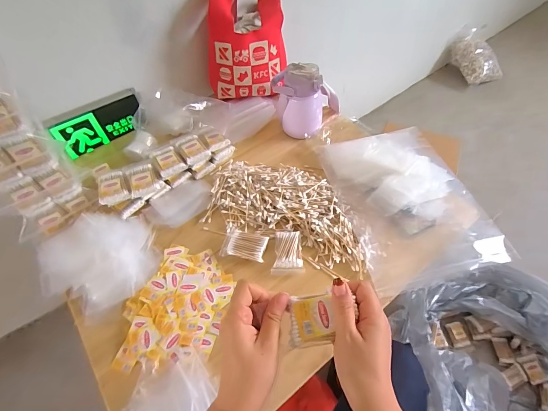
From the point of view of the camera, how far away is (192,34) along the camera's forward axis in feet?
2.719

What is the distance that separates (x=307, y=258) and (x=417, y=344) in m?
0.502

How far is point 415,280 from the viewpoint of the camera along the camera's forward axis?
57.2 cm

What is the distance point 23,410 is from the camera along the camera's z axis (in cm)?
103.8

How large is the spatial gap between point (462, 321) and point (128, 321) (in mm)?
988

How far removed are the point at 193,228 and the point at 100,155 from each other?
0.373m

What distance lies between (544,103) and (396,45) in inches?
33.03

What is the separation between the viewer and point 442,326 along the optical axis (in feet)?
3.172

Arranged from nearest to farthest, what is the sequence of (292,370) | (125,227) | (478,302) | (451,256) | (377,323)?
(377,323) → (292,370) → (451,256) → (125,227) → (478,302)

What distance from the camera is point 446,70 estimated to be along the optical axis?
5.905 ft

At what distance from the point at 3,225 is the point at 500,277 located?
1579 mm

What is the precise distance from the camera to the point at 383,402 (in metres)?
0.265

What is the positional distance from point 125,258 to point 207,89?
21.59 inches

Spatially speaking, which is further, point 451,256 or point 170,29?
point 170,29

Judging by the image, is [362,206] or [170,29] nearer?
[362,206]

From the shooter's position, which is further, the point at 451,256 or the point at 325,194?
the point at 325,194

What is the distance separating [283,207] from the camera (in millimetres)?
658

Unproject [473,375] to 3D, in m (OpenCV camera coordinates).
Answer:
(0.493, 0.419, 0.740)

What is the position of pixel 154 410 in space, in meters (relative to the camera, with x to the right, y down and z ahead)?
(-0.180, 0.310, 0.481)

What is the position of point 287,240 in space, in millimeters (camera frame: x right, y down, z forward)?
(28, 70, 622)

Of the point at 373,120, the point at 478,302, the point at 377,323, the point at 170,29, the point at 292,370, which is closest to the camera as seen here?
the point at 377,323

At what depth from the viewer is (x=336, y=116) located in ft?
2.751

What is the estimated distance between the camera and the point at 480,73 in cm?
167.9
